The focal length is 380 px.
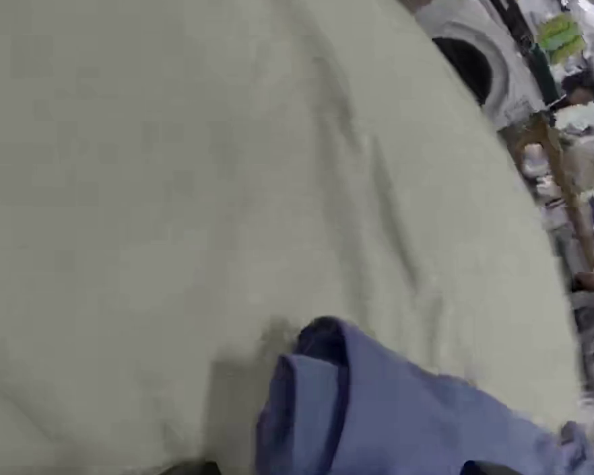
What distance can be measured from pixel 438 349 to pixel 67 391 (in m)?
0.204

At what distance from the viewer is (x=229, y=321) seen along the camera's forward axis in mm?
121

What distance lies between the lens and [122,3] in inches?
5.31

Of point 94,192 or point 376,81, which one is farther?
point 376,81

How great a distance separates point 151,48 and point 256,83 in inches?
2.19

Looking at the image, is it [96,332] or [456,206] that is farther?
[456,206]

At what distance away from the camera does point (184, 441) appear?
95 mm

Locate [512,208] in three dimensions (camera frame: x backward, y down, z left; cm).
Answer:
(-65.6, -6.7, -40.6)

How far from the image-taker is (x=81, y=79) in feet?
0.368

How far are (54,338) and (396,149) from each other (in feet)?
0.832

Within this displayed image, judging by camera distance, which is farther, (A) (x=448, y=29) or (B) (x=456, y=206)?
(A) (x=448, y=29)

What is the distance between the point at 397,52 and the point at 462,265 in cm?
27.8

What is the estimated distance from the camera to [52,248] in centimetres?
8.9

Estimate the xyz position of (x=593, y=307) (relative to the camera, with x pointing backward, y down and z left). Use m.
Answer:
(-1.248, 0.249, -1.221)

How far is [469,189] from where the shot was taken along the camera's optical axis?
0.415m

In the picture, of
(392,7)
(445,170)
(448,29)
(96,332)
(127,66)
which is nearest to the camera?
(96,332)

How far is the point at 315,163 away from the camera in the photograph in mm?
190

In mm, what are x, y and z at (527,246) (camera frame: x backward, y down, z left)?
(-651, 6, -442)

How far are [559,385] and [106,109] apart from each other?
748 millimetres

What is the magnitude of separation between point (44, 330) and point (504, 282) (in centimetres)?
44.8

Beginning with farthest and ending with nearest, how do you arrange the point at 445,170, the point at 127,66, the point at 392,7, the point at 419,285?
the point at 392,7, the point at 445,170, the point at 419,285, the point at 127,66

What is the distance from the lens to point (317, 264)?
6.44 inches

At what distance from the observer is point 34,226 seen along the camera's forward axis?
0.088m
